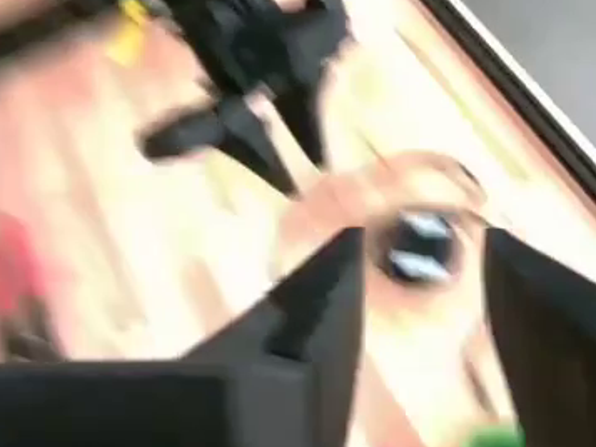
gripper pushed 30in where it points... still short of the reel at <414, 242>?
[A] Yes
[B] No
Answer: B
